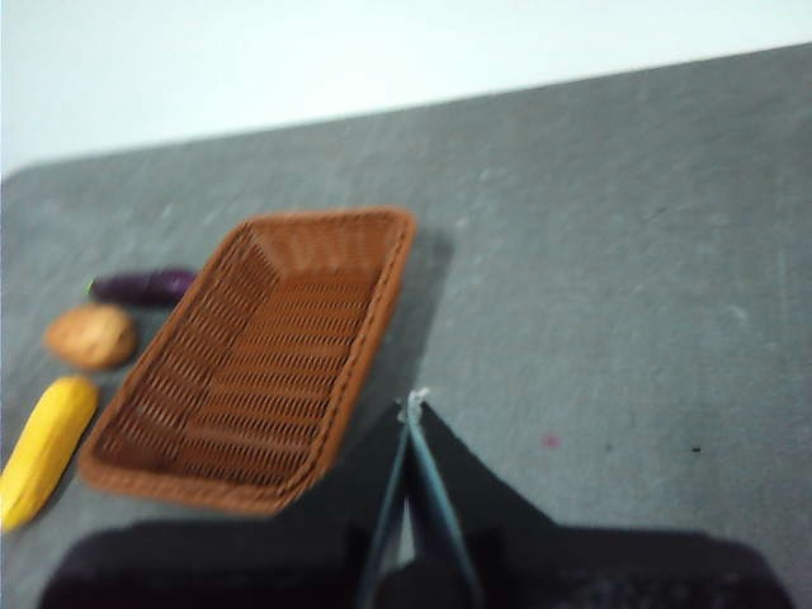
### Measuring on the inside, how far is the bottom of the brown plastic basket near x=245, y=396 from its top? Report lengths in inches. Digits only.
2.2

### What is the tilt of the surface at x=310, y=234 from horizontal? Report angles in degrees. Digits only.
79

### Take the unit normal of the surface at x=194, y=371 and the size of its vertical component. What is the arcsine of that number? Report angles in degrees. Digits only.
19

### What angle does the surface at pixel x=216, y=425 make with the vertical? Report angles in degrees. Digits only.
89

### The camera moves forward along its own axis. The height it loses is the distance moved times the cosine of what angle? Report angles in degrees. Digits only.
46

